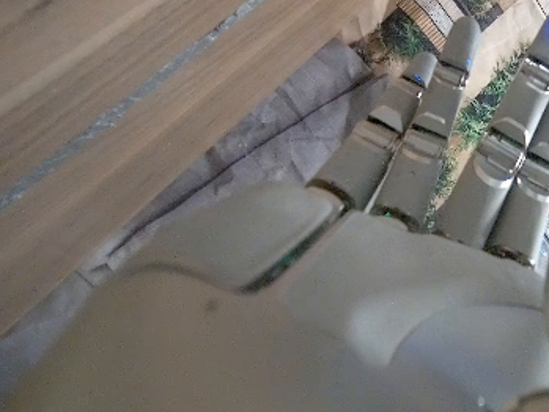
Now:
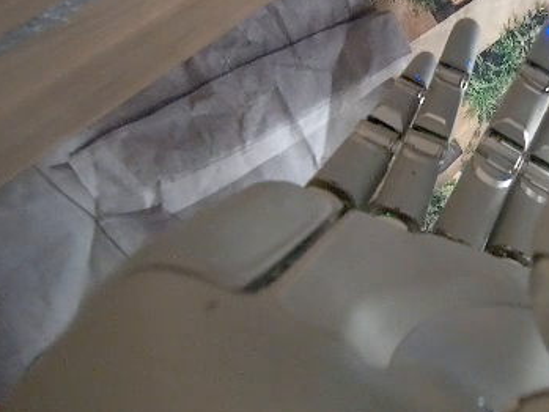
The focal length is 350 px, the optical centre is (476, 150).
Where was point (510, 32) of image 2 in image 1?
[500, 73]
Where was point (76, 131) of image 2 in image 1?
[113, 232]
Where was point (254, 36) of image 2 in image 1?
[267, 119]
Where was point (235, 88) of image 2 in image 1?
[253, 169]
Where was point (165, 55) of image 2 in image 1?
[191, 147]
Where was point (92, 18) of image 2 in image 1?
[133, 120]
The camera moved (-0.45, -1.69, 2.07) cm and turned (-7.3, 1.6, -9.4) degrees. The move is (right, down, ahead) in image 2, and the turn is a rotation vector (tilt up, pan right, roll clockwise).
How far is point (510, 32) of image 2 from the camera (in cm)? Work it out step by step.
In image 1: (500, 73)
Lens distortion: small, but non-square pixels can throw off triangulation
Depth ≈ 63.6 cm
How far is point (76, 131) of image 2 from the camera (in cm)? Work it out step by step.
In image 1: (113, 232)
Lens distortion: small, but non-square pixels can throw off triangulation
Depth ≈ 39.8 cm
